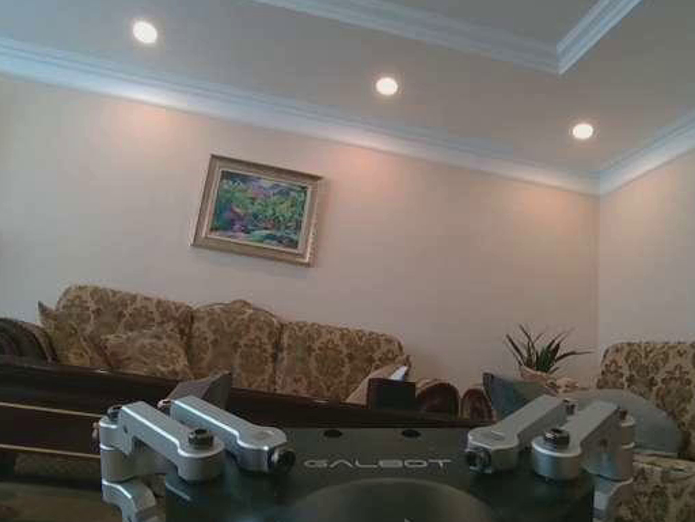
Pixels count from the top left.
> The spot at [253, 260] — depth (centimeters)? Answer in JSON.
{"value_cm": 363.4}
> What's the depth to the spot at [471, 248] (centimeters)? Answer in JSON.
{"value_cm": 401.1}
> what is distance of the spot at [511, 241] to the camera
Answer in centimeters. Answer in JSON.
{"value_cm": 409.9}
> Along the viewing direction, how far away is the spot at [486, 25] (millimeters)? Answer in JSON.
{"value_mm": 3104}
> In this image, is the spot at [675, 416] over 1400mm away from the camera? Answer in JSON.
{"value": true}
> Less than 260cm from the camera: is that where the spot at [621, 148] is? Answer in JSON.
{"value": false}
